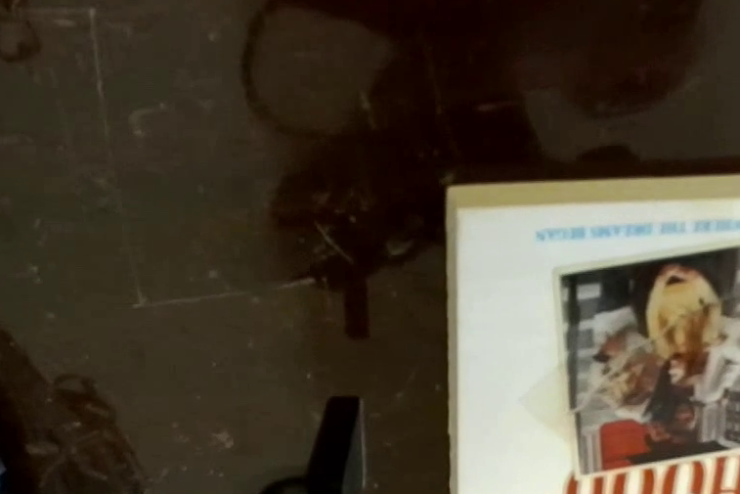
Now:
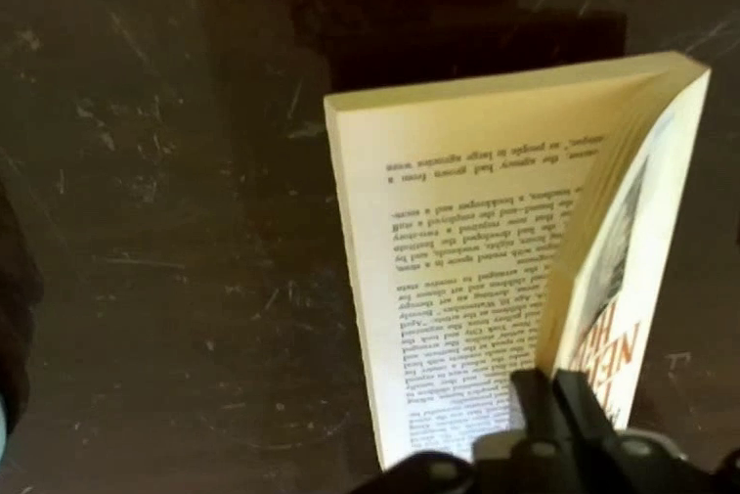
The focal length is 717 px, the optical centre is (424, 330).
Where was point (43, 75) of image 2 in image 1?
[232, 470]
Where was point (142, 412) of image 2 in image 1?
out of view
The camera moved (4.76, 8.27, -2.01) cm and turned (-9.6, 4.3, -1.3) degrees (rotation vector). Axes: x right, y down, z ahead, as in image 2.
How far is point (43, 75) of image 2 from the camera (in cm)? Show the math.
In image 1: (232, 470)
Lens distortion: small
Corrected for the turn = (232, 470) rotated by (9.6, -4.3, 1.3) degrees = (175, 345)
Parallax in y = 345 − 75 = 270 px
Pixels from centre = 345 − 330 = 15 px
Depth = (focal length × move down − pixels from centre × move ahead) / parallax = (717 × 8.27 − 15 × (-2.01)) / 270 = (5929.59 − (-30.15)) / 270 = 5959.74 / 270 = 22.1 cm
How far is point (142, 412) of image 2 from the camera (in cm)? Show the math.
In image 1: out of view, so can't triangulate
Depth by eye ≈ 30.1 cm
